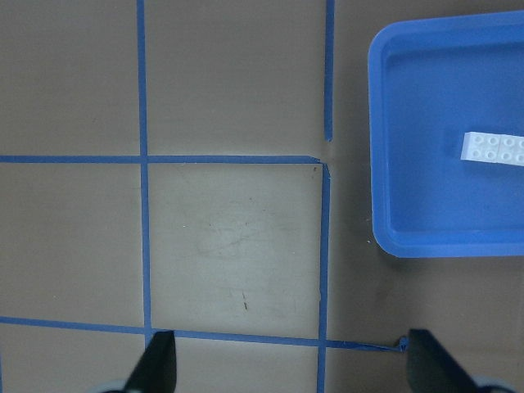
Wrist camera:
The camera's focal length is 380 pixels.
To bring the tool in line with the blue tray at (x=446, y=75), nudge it right.
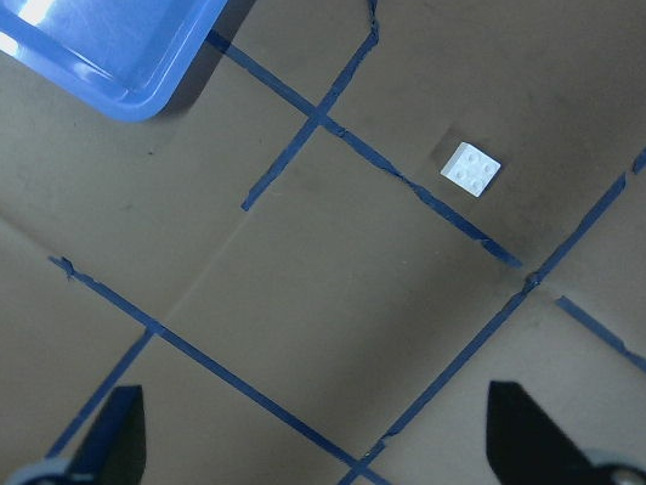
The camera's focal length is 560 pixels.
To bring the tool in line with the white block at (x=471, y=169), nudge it right.
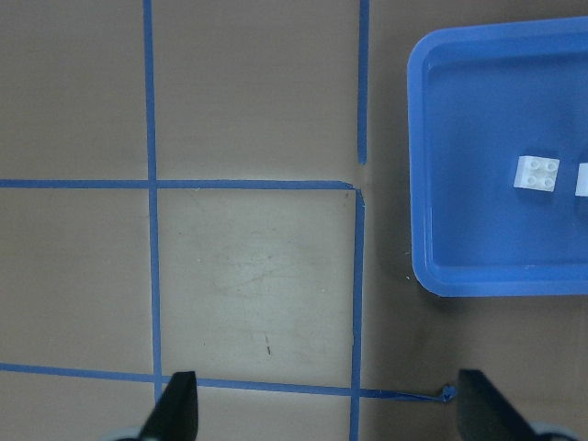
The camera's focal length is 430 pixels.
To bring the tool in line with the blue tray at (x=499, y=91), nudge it right.
